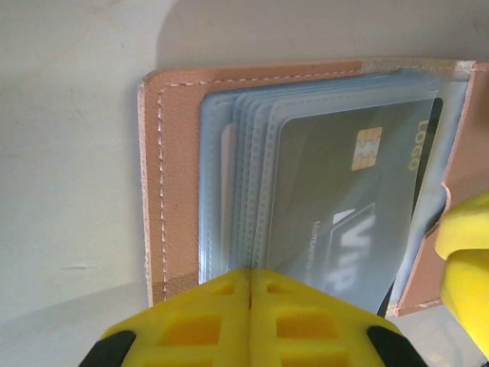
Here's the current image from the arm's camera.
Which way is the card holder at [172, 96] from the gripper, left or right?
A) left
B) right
A
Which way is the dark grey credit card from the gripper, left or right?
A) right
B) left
A
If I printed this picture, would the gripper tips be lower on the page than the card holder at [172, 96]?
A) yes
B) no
A
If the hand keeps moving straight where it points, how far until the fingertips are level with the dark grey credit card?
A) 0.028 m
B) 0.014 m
B
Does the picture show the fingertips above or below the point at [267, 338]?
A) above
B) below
A
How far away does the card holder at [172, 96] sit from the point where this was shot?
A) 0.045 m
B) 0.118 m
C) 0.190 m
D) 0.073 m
D
